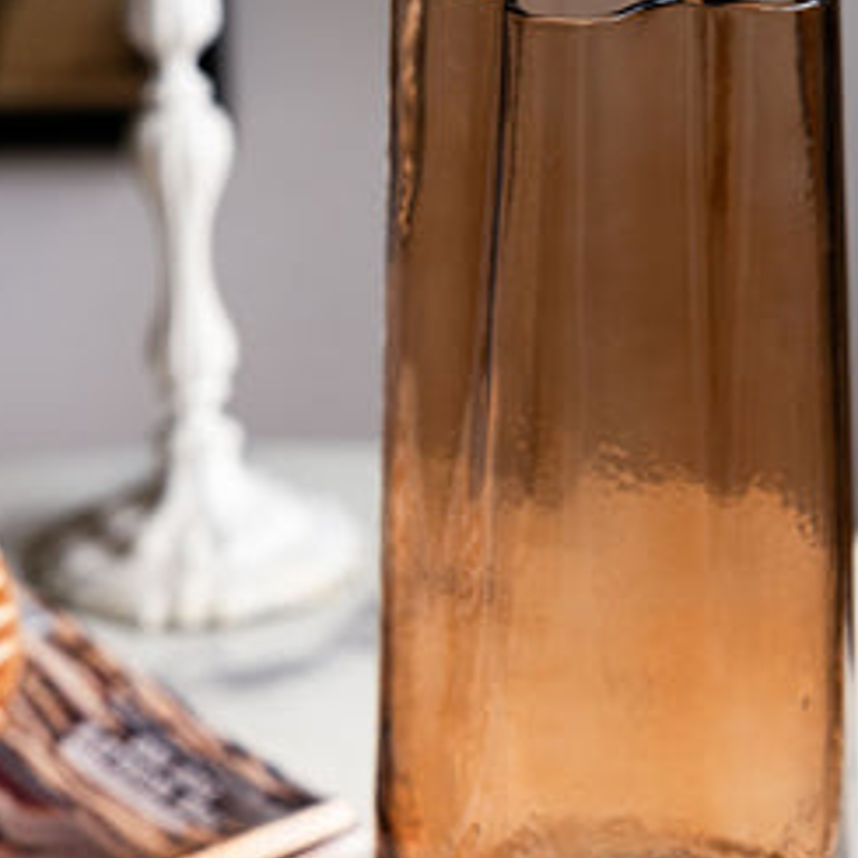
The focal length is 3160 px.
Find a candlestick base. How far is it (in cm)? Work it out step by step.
Location: (201, 551)
Opposite edges: (33, 562), (358, 541)
Apparent size = sqrt((358 - 33)**2 + (562 - 541)**2) = 326 px
Real size ~ 10.4 cm
Depth = focal length * real size / apparent size = 3160 * 10.4 / 326 = 100.8 cm
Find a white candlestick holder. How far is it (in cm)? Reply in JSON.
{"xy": [194, 344], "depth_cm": 102.8}
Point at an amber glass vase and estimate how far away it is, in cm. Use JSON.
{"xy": [618, 523], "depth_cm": 65.6}
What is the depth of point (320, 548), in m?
1.010
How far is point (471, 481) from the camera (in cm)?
66.4
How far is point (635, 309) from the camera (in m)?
0.647
